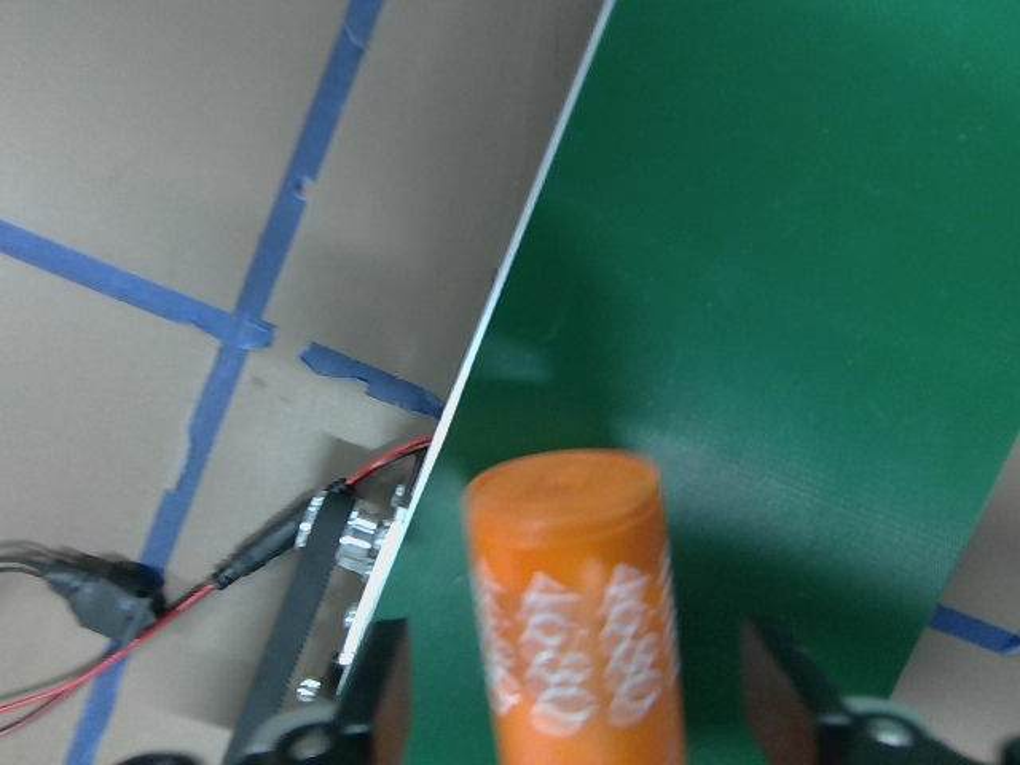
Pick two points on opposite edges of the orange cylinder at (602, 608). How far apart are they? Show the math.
Real size ~ 4.5 cm
Edge pixels: (480, 621), (672, 602)
Size in the image = sqrt((672 - 480)**2 + (621 - 602)**2) = 193 px
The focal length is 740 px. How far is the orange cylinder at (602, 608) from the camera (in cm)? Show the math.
Depth = focal length * real size / size in the image = 740 * 4.5 / 193 = 17.3 cm
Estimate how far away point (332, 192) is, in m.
0.274
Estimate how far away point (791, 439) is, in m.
0.209
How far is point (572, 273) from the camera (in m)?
0.202
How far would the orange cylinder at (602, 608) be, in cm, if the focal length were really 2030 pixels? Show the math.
Depth = focal length * real size / size in the image = 2030 * 4.5 / 193 = 47.3 cm
